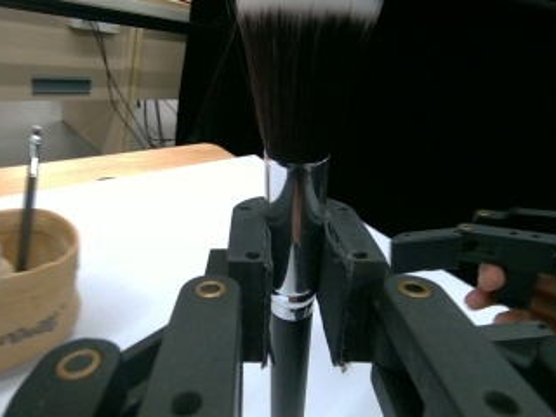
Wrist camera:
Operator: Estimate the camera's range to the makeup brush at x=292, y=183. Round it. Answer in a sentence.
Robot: From the viewpoint of this photo, the makeup brush at x=292, y=183 is 8 cm away.
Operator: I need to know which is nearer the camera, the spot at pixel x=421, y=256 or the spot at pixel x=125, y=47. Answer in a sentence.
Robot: Of the spot at pixel x=421, y=256 and the spot at pixel x=125, y=47, the shallower in depth is the spot at pixel x=421, y=256.
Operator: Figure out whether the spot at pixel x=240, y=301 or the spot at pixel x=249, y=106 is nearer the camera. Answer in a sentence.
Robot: Of the two, the spot at pixel x=249, y=106 and the spot at pixel x=240, y=301, the one nearest the camera is the spot at pixel x=240, y=301.
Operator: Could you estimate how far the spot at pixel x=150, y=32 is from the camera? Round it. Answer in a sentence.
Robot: In camera coordinates, the spot at pixel x=150, y=32 has a depth of 150 cm.
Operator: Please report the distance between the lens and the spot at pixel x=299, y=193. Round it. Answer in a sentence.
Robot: The camera sees the spot at pixel x=299, y=193 at a depth of 9 cm.
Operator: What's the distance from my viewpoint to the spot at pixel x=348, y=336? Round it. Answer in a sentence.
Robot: The distance from the camera to the spot at pixel x=348, y=336 is 8 cm.
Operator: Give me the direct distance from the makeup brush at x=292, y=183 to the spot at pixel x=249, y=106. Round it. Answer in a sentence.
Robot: The direct distance between the makeup brush at x=292, y=183 and the spot at pixel x=249, y=106 works out to 145 cm.
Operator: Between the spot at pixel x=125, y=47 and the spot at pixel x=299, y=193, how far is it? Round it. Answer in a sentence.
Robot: From the spot at pixel x=299, y=193 to the spot at pixel x=125, y=47 it is 163 cm.
